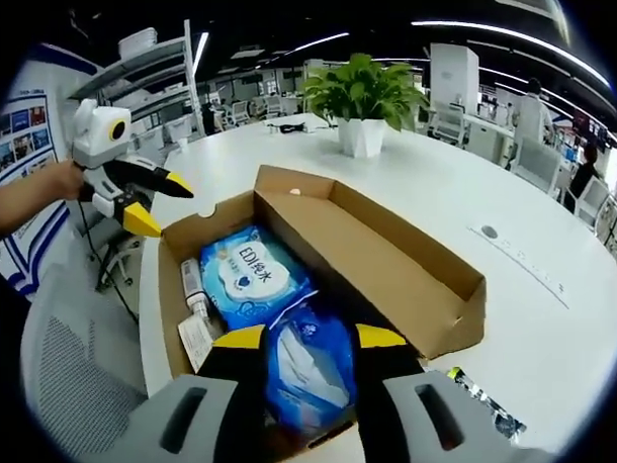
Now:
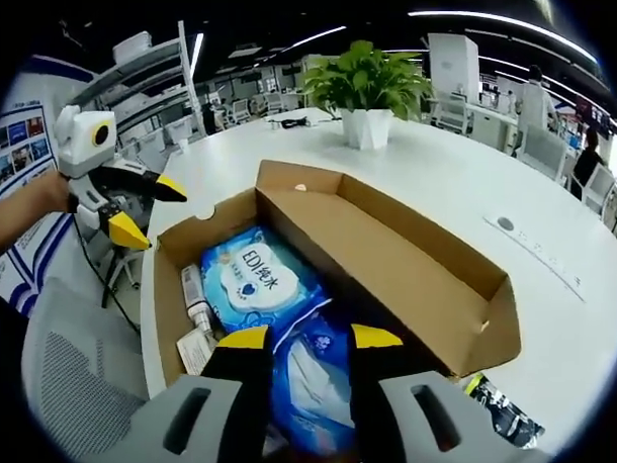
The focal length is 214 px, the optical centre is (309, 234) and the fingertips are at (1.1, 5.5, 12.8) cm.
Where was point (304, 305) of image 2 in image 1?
[293, 296]
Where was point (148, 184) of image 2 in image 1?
[158, 179]
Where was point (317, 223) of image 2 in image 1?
[309, 225]
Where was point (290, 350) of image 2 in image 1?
[280, 336]
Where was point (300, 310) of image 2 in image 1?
[290, 301]
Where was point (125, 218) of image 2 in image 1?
[140, 208]
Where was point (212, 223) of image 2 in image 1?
[213, 221]
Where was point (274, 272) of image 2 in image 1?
[268, 267]
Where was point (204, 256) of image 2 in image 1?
[203, 251]
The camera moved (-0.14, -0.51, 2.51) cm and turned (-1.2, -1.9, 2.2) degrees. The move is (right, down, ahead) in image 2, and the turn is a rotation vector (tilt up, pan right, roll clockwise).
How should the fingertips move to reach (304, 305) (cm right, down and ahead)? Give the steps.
Same point in image 1: (293, 296)
Lens distortion: small
With the camera's turn undone = (293, 296) rotated by (1.2, 1.9, -2.2) degrees = (302, 291)
Disparity in y = 291 - 305 = -14 px
Pixels from centre = 291 - 234 = 57 px
Depth = (focal length * move down - pixels from centre * move ahead) / disparity = (214 * (-0.51) - 57 * 2.51) / (-14) = (-109.14 - 143.07) / (-14) = -252.21 / (-14) = 18.0 cm
Right of the camera: about -0.5 cm
Down from the camera: about 6.2 cm
Offset = (right, down, depth) - fingertips = (-0.5, 6.2, 18.0) - (1.1, 5.5, 12.8) = (-1.6, 0.7, 5.2) cm
Would closing now pinch that exact spot? no
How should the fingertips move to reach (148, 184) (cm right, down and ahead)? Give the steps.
Same point in image 1: (158, 179)
Lens distortion: too large to triangulate
Depth by eye: about 20.2 cm
Right of the camera: about -19.8 cm
Down from the camera: about -6.2 cm
Offset = (right, down, depth) - fingertips = (-19.8, -6.2, 20.2) - (1.1, 5.5, 12.8) = (-20.9, -11.7, 7.4) cm
Would closing now pinch that exact spot? no
